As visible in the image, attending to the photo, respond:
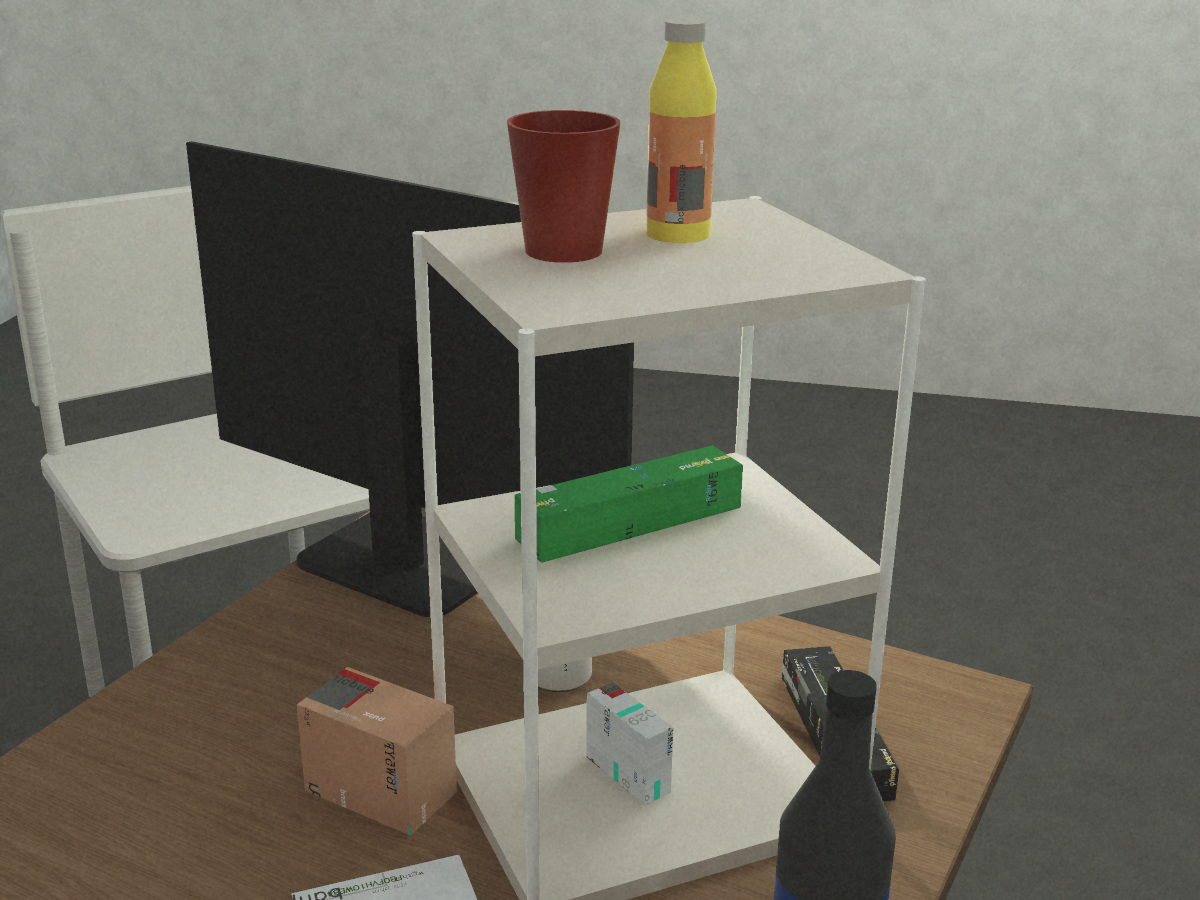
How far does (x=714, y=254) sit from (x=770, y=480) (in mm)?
270

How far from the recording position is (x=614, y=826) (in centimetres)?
118.3

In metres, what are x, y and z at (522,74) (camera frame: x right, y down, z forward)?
(-0.197, -0.953, 3.571)

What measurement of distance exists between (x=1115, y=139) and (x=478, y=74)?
1571mm

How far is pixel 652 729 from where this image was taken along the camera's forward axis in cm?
119.0

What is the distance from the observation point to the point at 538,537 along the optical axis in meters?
1.10

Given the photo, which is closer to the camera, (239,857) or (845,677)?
(845,677)

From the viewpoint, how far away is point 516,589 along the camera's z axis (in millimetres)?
1069

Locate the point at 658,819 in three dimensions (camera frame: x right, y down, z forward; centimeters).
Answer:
(5.0, 31.3, 119.2)

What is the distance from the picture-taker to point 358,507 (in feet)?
6.91

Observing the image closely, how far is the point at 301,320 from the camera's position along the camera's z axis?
157.7cm

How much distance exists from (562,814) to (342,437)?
585 millimetres

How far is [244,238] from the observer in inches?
62.28

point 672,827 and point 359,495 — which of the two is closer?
point 672,827

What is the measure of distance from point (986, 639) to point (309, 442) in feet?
4.85

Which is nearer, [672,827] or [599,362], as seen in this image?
[672,827]

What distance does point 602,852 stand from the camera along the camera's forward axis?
1.15 meters
